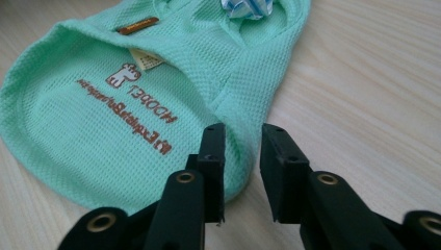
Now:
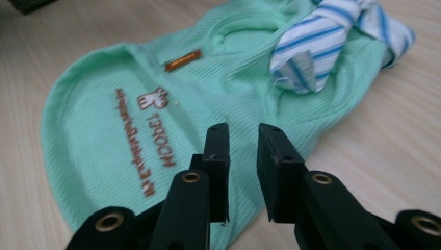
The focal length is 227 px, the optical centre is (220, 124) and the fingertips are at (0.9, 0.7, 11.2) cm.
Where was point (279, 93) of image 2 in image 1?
[238, 27]
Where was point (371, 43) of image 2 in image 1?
out of view
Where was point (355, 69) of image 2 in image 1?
out of view
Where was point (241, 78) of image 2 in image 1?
[202, 18]
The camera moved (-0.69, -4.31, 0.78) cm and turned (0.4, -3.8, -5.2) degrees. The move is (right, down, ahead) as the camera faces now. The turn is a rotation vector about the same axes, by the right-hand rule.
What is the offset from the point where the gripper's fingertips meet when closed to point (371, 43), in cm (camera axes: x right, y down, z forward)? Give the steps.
Same point in image 1: out of view, so can't triangulate
Depth by eye ~ 14.6 cm
Right of the camera ~ 9.9 cm
Down from the camera ~ -5.3 cm
From the fingertips = (right, down, depth) - fingertips = (9.9, -5.3, 14.6) - (0.9, 0.7, 11.2) = (9.0, -6.0, 3.4) cm
Would the fingertips close on that exact spot? no
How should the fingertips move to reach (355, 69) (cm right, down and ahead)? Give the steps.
Same point in image 1: out of view, so can't triangulate
Depth by eye ~ 14.4 cm
Right of the camera ~ 8.7 cm
Down from the camera ~ -3.6 cm
From the fingertips = (right, down, depth) - fingertips = (8.7, -3.6, 14.4) - (0.9, 0.7, 11.2) = (7.8, -4.3, 3.2) cm
Would the fingertips close on that exact spot? no
